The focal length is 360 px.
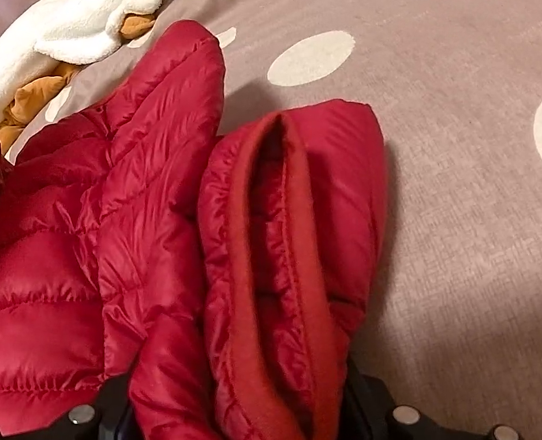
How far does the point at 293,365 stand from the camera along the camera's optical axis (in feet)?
0.256

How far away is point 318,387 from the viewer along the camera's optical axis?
7.4 cm

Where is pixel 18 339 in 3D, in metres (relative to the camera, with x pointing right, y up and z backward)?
(-0.101, -0.046, -0.109)

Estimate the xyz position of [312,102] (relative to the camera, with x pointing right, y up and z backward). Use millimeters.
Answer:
(24, 66, -190)

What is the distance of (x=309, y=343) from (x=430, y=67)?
0.508 feet

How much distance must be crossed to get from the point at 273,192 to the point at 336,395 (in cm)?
5.9

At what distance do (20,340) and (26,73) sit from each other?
0.584 m

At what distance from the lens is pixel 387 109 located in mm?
158

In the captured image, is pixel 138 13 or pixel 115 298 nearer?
pixel 115 298

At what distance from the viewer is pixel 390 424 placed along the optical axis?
6.8 centimetres

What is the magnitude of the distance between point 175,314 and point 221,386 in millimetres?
24

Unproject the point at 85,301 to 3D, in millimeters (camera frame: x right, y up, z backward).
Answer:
(-75, -32, -127)

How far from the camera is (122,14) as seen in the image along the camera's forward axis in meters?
0.399

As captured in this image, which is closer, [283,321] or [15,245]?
[283,321]

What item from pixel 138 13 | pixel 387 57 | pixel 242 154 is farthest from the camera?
pixel 138 13

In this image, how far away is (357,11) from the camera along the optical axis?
236 mm

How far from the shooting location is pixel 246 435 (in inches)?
2.68

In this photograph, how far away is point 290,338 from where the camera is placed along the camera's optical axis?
81 mm

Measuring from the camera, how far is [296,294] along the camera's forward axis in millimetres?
86

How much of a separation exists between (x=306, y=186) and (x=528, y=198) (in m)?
0.079

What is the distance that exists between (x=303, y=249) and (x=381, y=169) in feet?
0.155

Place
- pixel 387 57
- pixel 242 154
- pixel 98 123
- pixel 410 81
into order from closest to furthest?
1. pixel 242 154
2. pixel 410 81
3. pixel 387 57
4. pixel 98 123
